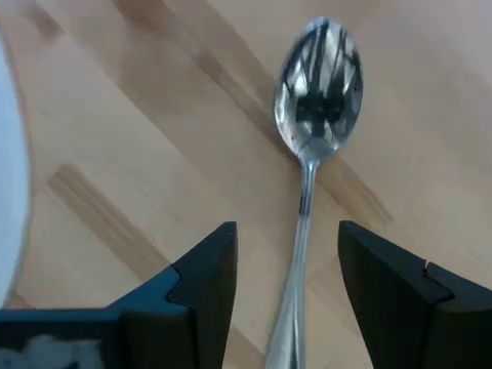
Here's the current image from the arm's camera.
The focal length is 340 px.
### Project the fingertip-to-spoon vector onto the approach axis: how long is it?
54 mm.

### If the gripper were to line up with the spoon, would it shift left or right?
Right.

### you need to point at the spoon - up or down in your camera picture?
Up.

